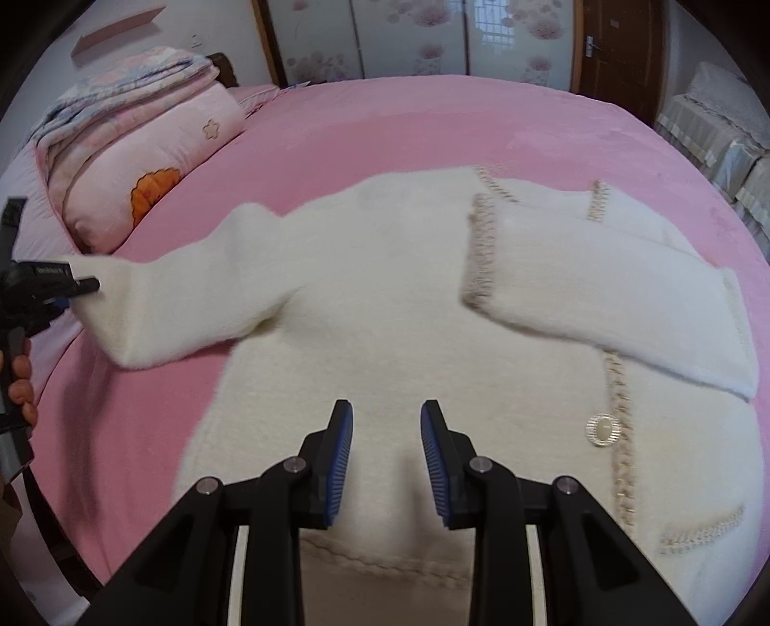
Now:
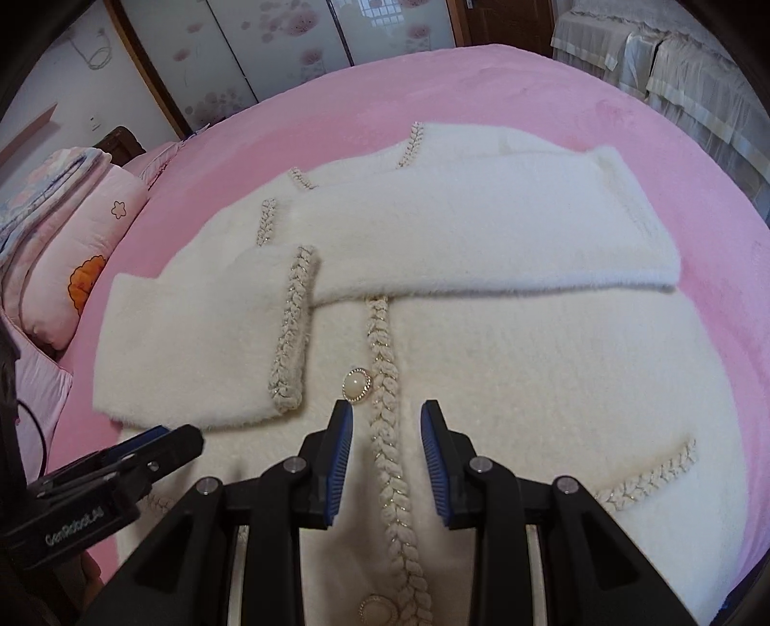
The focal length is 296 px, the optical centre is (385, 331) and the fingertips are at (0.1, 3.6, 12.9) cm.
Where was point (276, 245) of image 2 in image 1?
[499, 248]
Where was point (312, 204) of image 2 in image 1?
[525, 220]
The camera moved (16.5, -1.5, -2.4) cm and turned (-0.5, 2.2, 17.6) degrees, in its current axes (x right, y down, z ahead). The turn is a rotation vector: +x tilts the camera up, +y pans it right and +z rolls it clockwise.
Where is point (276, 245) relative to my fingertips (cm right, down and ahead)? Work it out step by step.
Match in image 1: (499, 248)
Lens distortion: too large to triangulate
Estimated depth ≈ 25.0 cm
Right of the camera ≈ -10.0 cm
Down from the camera ≈ -7.9 cm
Offset = (right, down, depth) - fingertips = (-10.0, -7.9, 25.0) - (0.1, 3.6, 12.9) = (-10.1, -11.5, 12.1) cm
Would closing now pinch that exact spot? no
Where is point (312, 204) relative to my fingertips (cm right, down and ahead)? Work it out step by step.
Match in image 1: (525, 220)
Lens distortion: too large to triangulate
Estimated depth ≈ 28.1 cm
Right of the camera ≈ -7.6 cm
Down from the camera ≈ -13.2 cm
Offset = (right, down, depth) - fingertips = (-7.6, -13.2, 28.1) - (0.1, 3.6, 12.9) = (-7.7, -16.8, 15.2) cm
Would closing now pinch that exact spot? no
